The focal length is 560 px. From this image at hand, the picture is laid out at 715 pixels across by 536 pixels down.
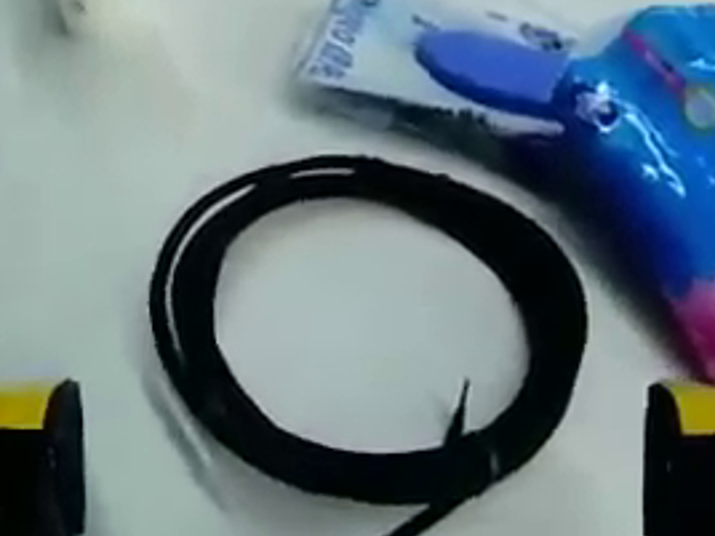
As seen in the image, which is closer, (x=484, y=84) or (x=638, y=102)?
(x=638, y=102)

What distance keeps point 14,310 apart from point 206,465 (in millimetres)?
84

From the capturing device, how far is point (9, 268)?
17.6cm

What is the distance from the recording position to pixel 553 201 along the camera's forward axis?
227mm

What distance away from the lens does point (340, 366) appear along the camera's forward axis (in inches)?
6.75

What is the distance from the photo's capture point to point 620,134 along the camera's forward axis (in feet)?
0.614

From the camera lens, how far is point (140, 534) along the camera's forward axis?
13.0 cm

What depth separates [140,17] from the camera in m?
0.287

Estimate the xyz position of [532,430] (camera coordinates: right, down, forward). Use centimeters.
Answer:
(4.7, 4.6, 14.7)

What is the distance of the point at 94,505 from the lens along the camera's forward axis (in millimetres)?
133

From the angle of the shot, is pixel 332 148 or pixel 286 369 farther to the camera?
pixel 332 148

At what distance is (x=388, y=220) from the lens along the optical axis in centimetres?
21.2

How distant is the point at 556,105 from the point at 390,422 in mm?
139

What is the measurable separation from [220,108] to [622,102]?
0.173 meters

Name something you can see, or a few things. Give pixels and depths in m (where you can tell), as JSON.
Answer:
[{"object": "flat white-and-blue packet", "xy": [436, 57], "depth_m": 0.262}, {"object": "coiled black cable", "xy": [366, 324]}]

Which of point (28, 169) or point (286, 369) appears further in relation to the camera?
point (28, 169)

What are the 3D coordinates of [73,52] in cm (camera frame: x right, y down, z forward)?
(-15.8, -11.2, 26.8)
